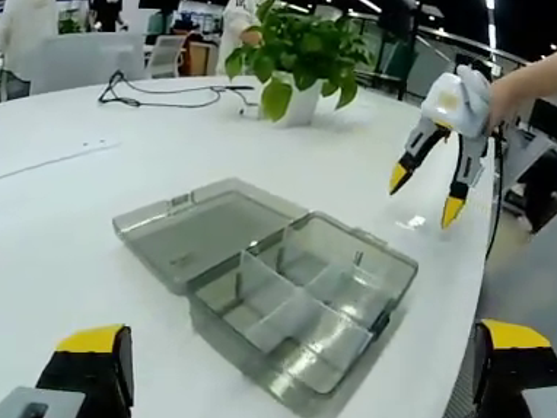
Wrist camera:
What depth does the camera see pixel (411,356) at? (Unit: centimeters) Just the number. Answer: 21.4
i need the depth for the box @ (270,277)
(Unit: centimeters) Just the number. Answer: 21.2
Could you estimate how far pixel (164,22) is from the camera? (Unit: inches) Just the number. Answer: 119.3
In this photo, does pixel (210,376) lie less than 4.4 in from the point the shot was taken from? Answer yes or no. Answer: No
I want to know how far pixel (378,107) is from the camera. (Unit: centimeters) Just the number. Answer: 130.0
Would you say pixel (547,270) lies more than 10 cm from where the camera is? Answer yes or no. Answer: Yes
